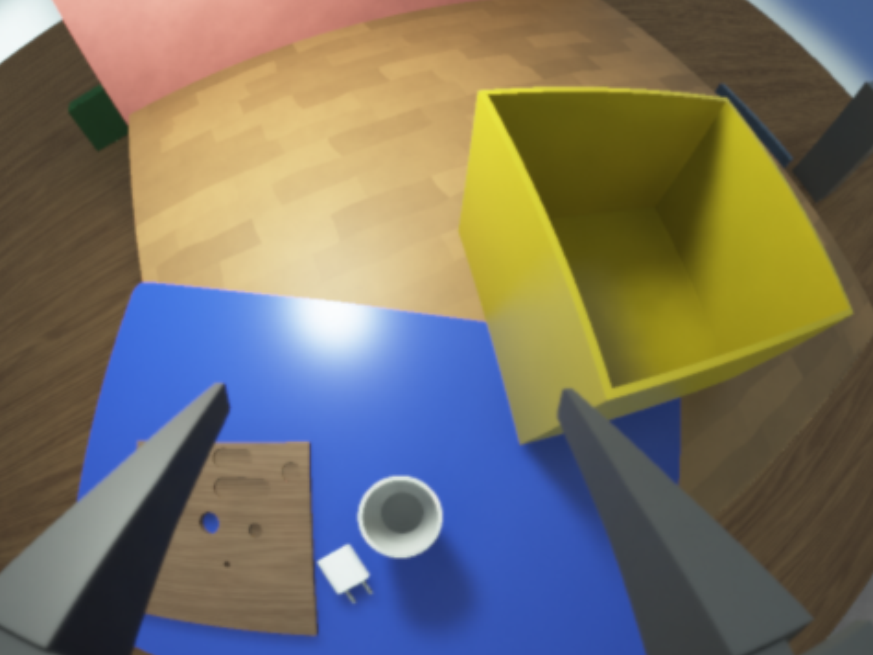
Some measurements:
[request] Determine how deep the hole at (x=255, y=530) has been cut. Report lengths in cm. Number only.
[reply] 0.6
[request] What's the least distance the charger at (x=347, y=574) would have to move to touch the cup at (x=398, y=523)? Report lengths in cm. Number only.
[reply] 3.4
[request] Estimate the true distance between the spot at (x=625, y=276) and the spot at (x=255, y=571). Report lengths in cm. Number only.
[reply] 52.3
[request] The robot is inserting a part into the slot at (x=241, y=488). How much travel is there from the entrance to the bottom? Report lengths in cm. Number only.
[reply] 0.5
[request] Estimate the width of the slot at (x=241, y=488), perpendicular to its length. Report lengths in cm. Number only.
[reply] 2.2
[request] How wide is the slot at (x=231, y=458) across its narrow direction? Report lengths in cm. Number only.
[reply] 2.0
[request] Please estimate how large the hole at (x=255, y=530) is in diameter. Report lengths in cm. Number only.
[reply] 1.5
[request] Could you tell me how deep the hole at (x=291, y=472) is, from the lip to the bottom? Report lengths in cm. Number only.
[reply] 0.4
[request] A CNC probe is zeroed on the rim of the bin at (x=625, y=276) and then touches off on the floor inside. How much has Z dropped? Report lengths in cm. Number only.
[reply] 20.3
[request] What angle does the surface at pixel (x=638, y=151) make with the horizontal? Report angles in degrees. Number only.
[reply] 90
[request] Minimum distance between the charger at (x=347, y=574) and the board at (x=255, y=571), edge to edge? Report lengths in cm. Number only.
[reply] 0.6
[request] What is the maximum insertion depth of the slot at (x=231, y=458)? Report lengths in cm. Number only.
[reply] 0.5
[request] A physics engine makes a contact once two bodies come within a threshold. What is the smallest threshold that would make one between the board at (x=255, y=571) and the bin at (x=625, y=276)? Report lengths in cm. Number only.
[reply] 20.5
